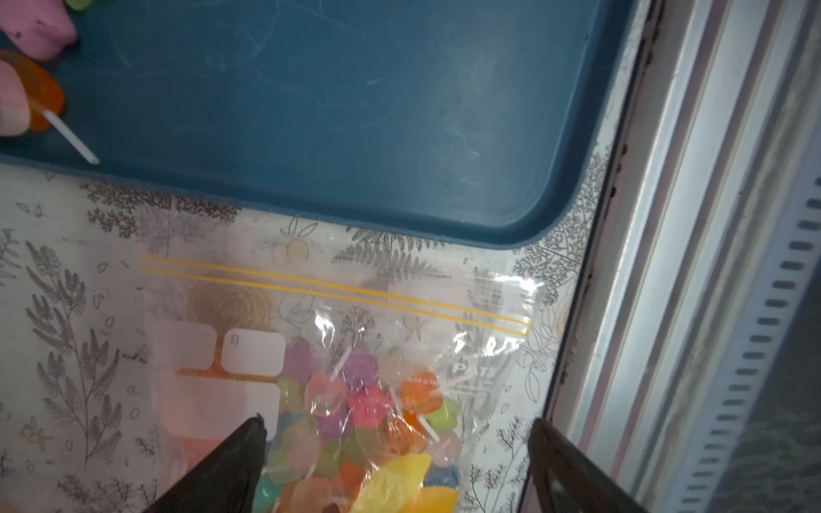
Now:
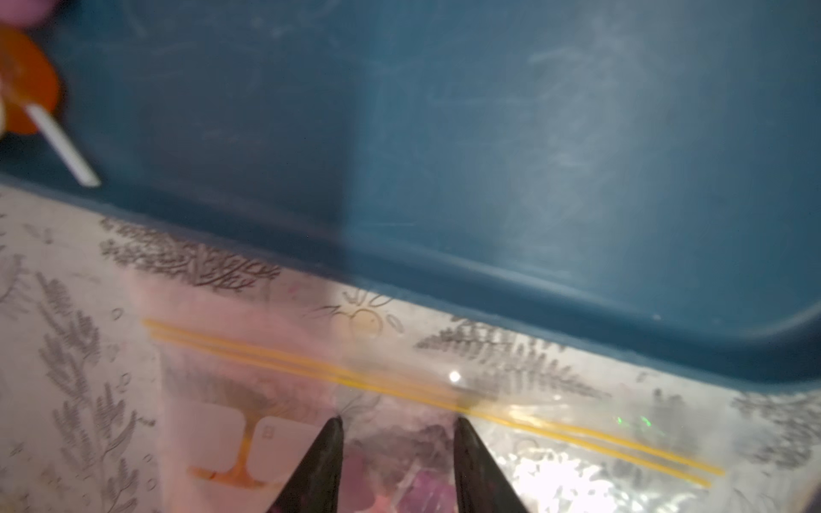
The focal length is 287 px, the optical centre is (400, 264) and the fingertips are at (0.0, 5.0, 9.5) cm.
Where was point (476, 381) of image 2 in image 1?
[373, 280]
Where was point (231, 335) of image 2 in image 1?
[200, 270]
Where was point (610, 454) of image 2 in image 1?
[458, 319]
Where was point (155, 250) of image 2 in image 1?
[135, 213]
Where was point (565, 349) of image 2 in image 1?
[421, 249]
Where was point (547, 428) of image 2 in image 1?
[419, 307]
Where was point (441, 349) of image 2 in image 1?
[348, 260]
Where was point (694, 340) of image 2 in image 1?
[484, 233]
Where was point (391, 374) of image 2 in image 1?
[318, 282]
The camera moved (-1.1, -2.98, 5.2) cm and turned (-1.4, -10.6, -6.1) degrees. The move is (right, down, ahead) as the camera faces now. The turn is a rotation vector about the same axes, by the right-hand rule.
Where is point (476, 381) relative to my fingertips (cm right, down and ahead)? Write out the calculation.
In image 1: (373, 280)
Lens distortion: small
With the camera's turn undone = (373, 280) rotated by (1.4, 10.6, 6.1) degrees = (425, 273)
Parallax in y = 273 − 381 = -108 px
Pixels from centre = 273 − 264 = 9 px
Depth = (focal length × move down − pixels from centre × move ahead) / parallax = (287 × (-2.98) − 9 × 5.2) / (-108) = (-855.26 − 46.8) / (-108) = -902.06 / (-108) = 8.4 cm
Right of the camera ≈ 2.2 cm
Down from the camera ≈ 3.2 cm
From the fingertips = (right, down, depth) − fingertips = (2.2, 3.2, 8.4) − (0.0, 5.0, 9.5) = (2.2, -1.8, -1.1) cm
If I closed now, would that point be between the fingertips? no
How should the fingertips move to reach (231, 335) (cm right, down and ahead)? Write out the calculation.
In image 1: (200, 270)
Lens distortion: small
With the camera's turn undone = (200, 270) rotated by (1.4, 10.6, 6.1) degrees = (271, 246)
Parallax in y = 246 − 335 = -89 px
Pixels from centre = 246 − 264 = -18 px
Depth = (focal length × move down − pixels from centre × move ahead) / parallax = (287 × (-2.98) − (-18) × 5.2) / (-89) = (-855.26 − (-93.6)) / (-89) = -761.66 / (-89) = 8.6 cm
Right of the camera = (x − centre x) × depth / focal length = (231 − 400) × 8.6 / 287 = -5.1 cm
Down from the camera = (y − centre y) × depth / focal length = (335 − 264) × 8.6 / 287 = 2.1 cm
From the fingertips = (right, down, depth) − fingertips = (-5.1, 2.1, 8.6) − (0.0, 5.0, 9.5) = (-5.1, -2.9, -0.9) cm
If I closed now, would that point be between the fingertips? no
